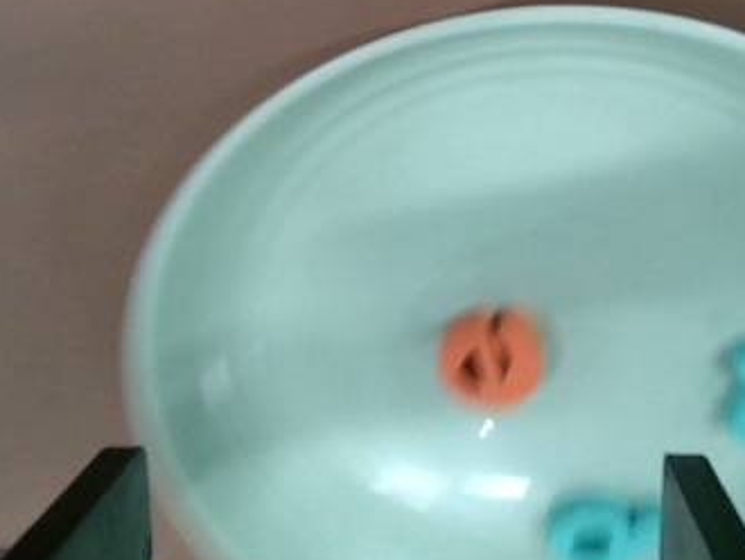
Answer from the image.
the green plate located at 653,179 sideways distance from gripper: 52 millimetres right.
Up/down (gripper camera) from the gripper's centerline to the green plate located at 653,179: Up.
